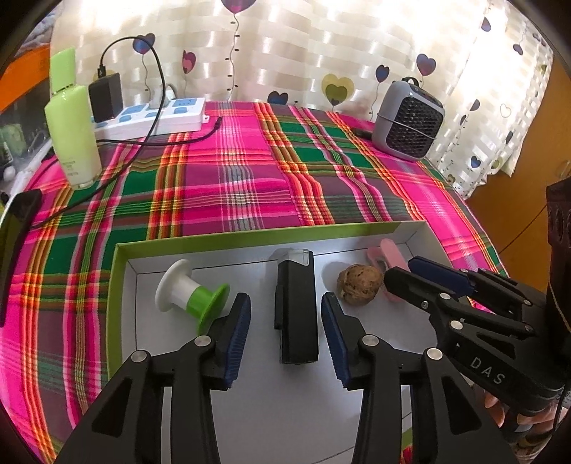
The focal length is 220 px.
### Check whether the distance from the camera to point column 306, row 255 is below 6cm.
nope

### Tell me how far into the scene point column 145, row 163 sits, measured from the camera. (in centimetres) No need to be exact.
It's about 19cm away.

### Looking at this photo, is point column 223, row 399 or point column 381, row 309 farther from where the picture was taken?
Point column 381, row 309, I'd say.

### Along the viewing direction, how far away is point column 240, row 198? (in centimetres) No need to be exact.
Around 18cm.

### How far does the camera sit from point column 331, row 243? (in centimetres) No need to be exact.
The camera is 15cm from point column 331, row 243.

